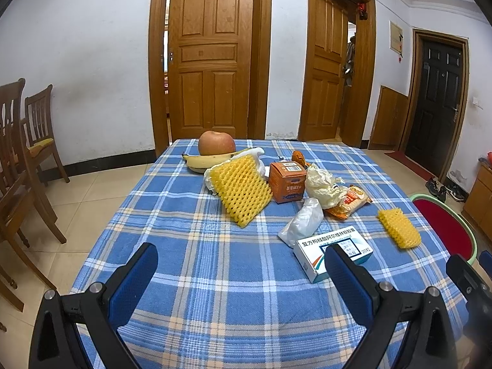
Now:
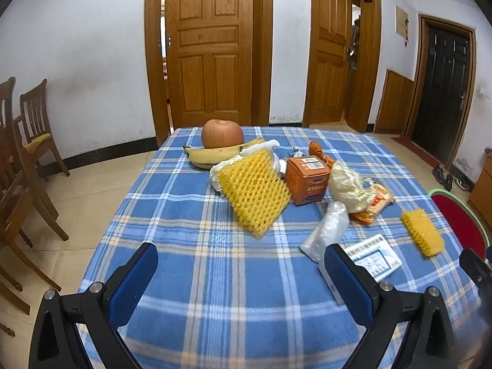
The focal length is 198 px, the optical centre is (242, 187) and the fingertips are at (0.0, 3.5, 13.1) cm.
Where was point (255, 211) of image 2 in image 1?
[240, 204]
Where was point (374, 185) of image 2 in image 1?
[351, 187]
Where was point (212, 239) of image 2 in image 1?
[203, 227]
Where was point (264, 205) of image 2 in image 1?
[248, 200]
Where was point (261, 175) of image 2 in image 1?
[246, 176]
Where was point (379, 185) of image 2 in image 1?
[356, 188]
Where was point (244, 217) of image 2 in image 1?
[230, 208]
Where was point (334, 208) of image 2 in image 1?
[308, 203]
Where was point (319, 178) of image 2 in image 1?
[297, 179]
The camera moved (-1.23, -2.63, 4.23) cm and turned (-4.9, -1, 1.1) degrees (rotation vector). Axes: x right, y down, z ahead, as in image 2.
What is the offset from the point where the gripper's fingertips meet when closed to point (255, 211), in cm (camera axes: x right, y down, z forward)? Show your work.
Match in image 1: (240, 204)
Lens distortion: small
Corrected for the turn = (240, 204) rotated by (4.9, 1, -1.1) degrees = (244, 187)
Shift in y = 187 - 211 = -24 px
Pixels from centre = 187 - 187 = 0 px
Depth = (focal length * move down - pixels from centre * move ahead) / shift = (198 * (-2.63) - 0 * 4.23) / (-24) = (-520.74 - 0) / (-24) = -520.74 / (-24) = 21.7 cm
Right of the camera = (x - centre x) * depth / focal length = (255 - 242) * 21.7 / 198 = 1.4 cm
Down from the camera = (y - centre y) * depth / focal length = (211 - 187) * 21.7 / 198 = 2.6 cm
From the fingertips = (right, down, depth) - fingertips = (1.4, 2.6, 21.7) - (0.0, 3.5, 13.1) = (1.4, -0.9, 8.6) cm
Would the fingertips close on that exact spot? no
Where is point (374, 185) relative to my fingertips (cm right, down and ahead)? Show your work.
Match in image 1: (351, 187)
Lens distortion: too large to triangulate
Depth: about 25.7 cm
Right of the camera: about 20.3 cm
Down from the camera: about -0.3 cm
From the fingertips = (right, down, depth) - fingertips = (20.3, -0.3, 25.7) - (0.0, 3.5, 13.1) = (20.3, -3.8, 12.6) cm
Would the fingertips close on that exact spot? no
